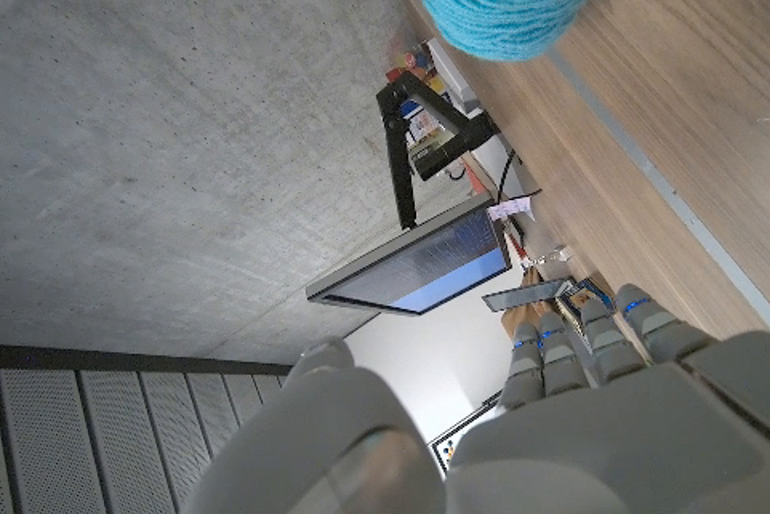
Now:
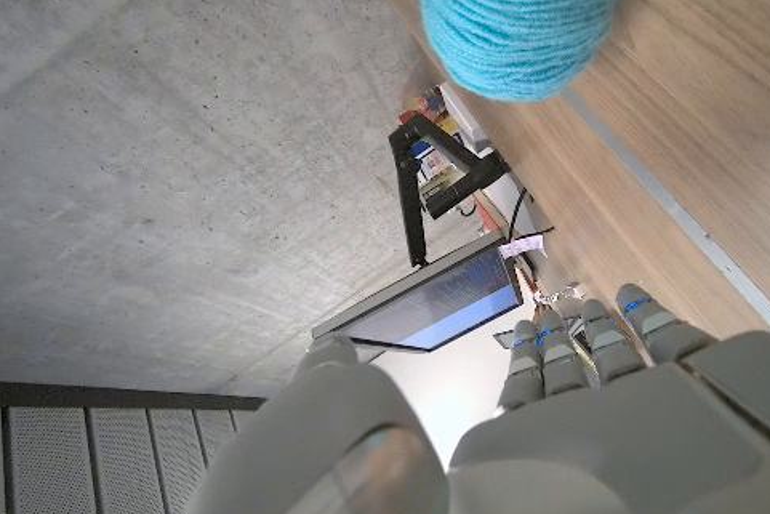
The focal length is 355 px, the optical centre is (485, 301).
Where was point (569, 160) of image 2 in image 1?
[554, 121]
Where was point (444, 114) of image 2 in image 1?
[432, 72]
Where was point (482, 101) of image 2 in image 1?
[471, 60]
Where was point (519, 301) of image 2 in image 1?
[507, 266]
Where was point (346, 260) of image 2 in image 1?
[334, 224]
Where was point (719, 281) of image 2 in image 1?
[684, 234]
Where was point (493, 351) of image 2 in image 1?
[483, 314]
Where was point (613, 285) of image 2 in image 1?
[599, 251]
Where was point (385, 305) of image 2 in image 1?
[375, 265]
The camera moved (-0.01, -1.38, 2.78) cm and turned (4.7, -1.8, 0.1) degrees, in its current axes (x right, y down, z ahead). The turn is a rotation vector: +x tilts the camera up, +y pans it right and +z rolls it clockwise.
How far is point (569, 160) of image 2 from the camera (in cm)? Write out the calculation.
Same point in image 1: (554, 121)
Lens distortion: small, but non-square pixels can throw off triangulation
Depth by eye ≈ 39.3 cm
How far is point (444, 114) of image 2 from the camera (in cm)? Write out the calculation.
Same point in image 1: (432, 72)
Lens distortion: small, but non-square pixels can throw off triangulation
Depth by eye ≈ 102.5 cm
